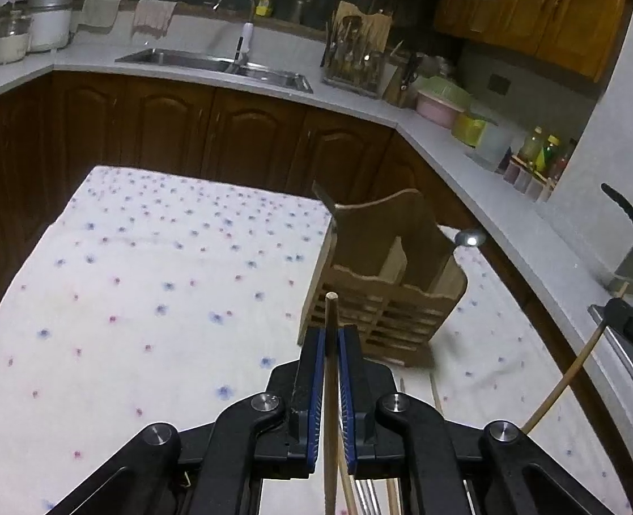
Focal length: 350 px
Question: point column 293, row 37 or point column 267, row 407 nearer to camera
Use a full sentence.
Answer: Out of point column 293, row 37 and point column 267, row 407, closest to the camera is point column 267, row 407.

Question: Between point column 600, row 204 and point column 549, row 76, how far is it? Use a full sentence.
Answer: Measured point to point, point column 549, row 76 and point column 600, row 204 are 77.8 centimeters apart.

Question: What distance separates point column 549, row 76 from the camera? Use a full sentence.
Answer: The image puts point column 549, row 76 at a depth of 109.3 centimeters.

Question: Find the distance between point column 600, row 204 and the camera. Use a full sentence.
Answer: Point column 600, row 204 lies at roughly 69.6 centimeters from the camera.

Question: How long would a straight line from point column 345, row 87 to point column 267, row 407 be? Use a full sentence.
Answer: In the real scene, point column 345, row 87 and point column 267, row 407 are separated by 167.7 centimeters, point to point.

